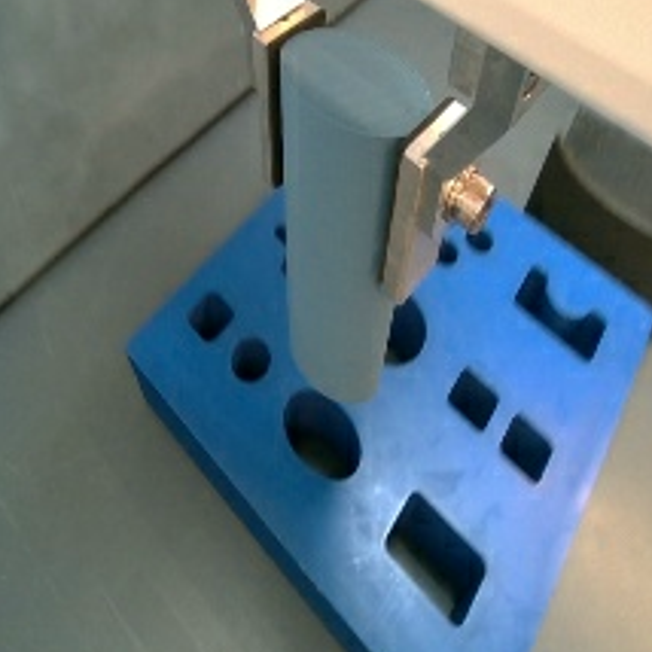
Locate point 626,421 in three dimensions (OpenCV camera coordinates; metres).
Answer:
(0.197, 0.047, 0.318)

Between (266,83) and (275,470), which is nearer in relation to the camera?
(266,83)

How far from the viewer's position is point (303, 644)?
0.251 meters

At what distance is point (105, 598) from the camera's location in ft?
0.832

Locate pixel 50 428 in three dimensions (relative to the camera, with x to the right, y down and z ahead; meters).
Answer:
(-0.171, 0.047, 0.291)

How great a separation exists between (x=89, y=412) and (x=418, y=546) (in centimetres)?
20.9

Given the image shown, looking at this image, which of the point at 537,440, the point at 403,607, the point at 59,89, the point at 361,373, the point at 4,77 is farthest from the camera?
the point at 59,89

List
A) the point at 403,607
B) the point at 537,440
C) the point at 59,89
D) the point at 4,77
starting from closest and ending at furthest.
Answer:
the point at 403,607 < the point at 537,440 < the point at 4,77 < the point at 59,89

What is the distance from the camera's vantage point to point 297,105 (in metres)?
0.117

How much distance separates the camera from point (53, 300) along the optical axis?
0.330 metres

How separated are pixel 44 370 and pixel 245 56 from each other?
10.27 inches

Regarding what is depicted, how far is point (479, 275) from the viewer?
0.980 feet

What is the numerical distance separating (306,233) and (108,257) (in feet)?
0.864

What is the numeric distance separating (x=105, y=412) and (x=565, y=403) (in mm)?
273

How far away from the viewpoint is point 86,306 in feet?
1.080

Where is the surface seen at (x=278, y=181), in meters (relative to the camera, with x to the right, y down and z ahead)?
(-0.015, -0.033, 0.146)

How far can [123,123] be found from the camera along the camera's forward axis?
0.362 metres

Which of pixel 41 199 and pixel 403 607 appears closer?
pixel 403 607

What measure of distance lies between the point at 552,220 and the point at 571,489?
0.171m

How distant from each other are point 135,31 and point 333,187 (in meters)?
0.320

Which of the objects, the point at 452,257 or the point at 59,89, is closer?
the point at 452,257

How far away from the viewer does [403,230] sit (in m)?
0.119

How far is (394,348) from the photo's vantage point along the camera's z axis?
0.329 metres
